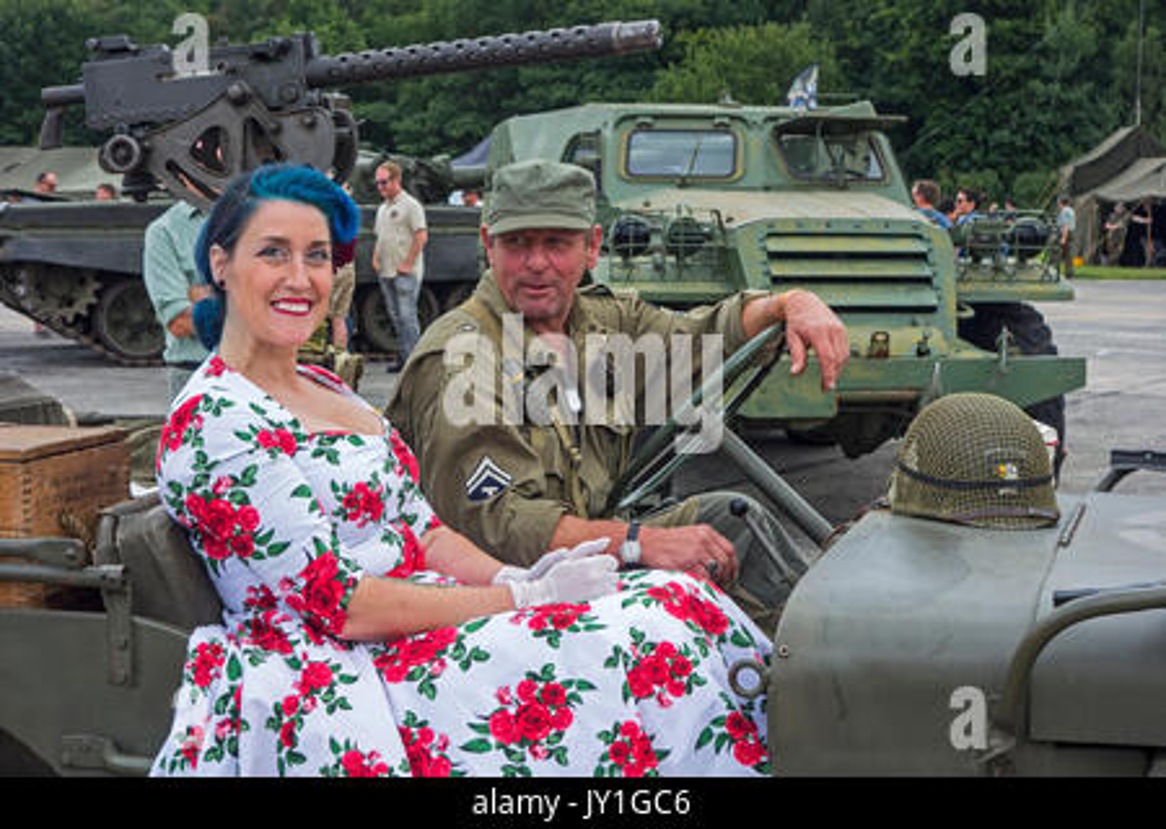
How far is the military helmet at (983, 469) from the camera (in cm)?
256.1
